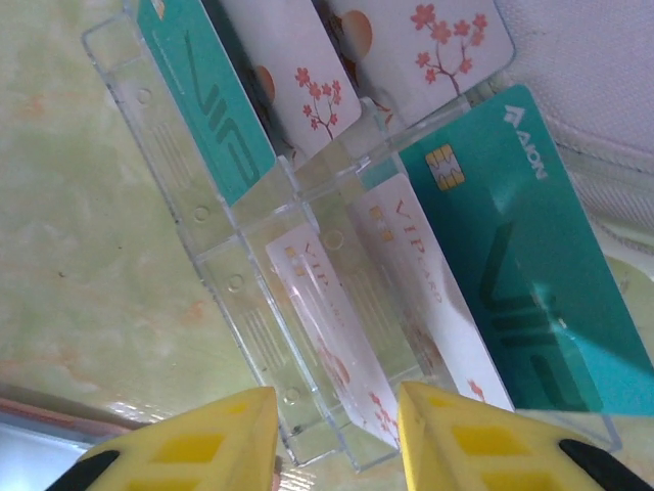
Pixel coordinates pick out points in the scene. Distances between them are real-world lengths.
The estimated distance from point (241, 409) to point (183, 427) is 1.1 cm.
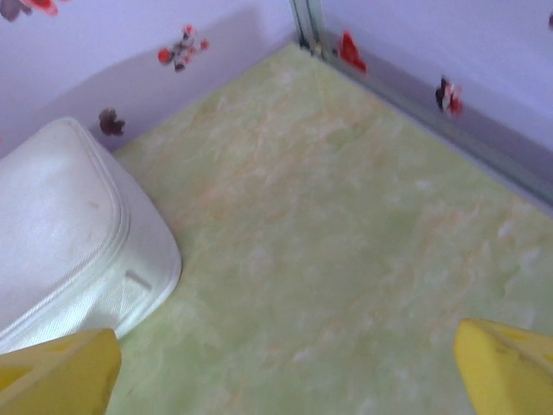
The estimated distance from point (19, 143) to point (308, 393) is 44.7 cm.
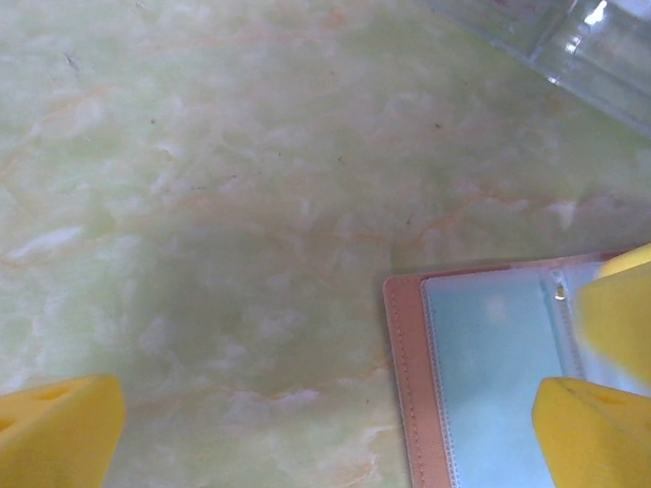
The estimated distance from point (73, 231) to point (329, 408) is 13.3 cm.
